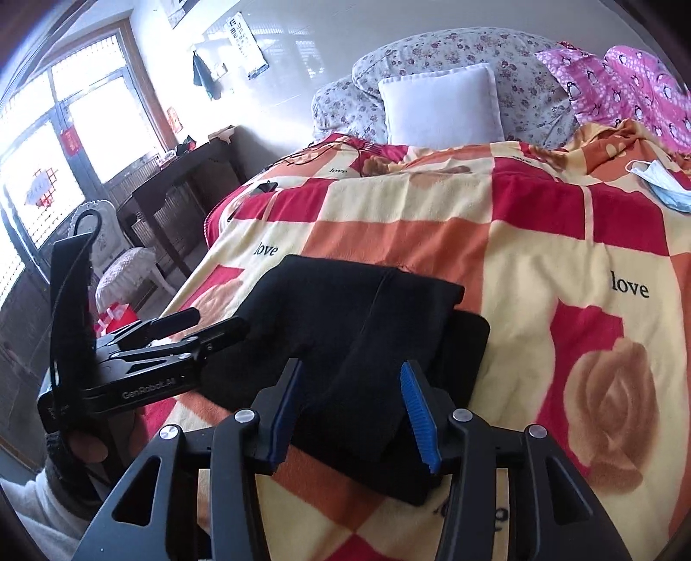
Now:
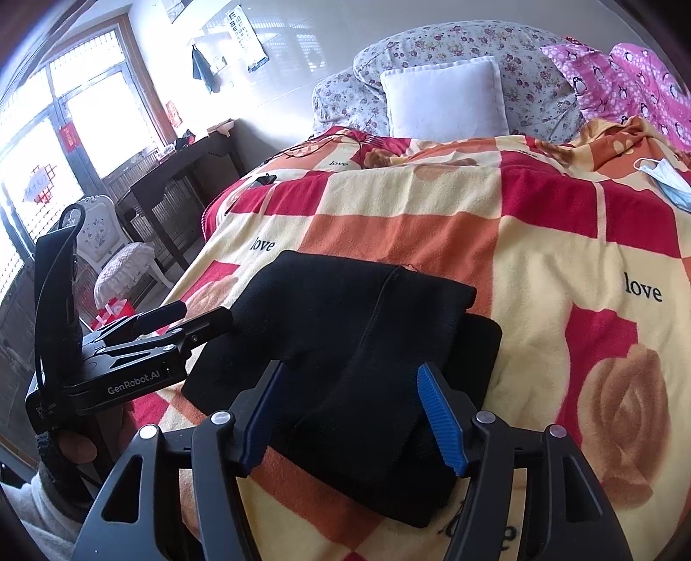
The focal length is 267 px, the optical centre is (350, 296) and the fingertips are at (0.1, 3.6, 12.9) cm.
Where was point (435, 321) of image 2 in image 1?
[427, 316]
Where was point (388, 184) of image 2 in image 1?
[385, 191]
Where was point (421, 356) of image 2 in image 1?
[411, 350]
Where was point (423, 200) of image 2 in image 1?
[419, 206]
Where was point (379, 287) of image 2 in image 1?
[375, 287]
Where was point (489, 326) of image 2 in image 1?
[477, 322]
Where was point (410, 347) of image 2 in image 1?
[402, 341]
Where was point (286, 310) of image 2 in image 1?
[292, 310]
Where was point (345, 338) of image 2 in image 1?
[345, 334]
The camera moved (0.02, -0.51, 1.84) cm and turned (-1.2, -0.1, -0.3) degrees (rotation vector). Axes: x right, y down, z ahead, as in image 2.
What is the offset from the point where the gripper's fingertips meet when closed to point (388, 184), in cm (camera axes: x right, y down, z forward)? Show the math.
In image 1: (385, 191)
Lens distortion: small
Without the rotation = (385, 191) rotated by (1.2, 0.1, 0.3) degrees = (386, 185)
Disparity in x = 386 - 388 = -2 px, too small to triangulate
Depth ≈ 30.9 cm
Right of the camera ≈ 4.7 cm
Down from the camera ≈ -14.0 cm
Offset = (right, down, depth) - fingertips = (4.7, -14.0, 30.9) - (0.1, 3.6, 12.9) = (4.6, -17.6, 18.0) cm
Between the fingers? no
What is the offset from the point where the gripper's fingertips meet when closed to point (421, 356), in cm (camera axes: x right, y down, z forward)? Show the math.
In image 1: (411, 350)
Lens distortion: too large to triangulate
Depth ≈ 13.6 cm
Right of the camera ≈ 3.8 cm
Down from the camera ≈ 3.2 cm
Offset = (right, down, depth) - fingertips = (3.8, 3.2, 13.6) - (0.1, 3.6, 12.9) = (3.7, -0.4, 0.7) cm
Between the fingers? maybe
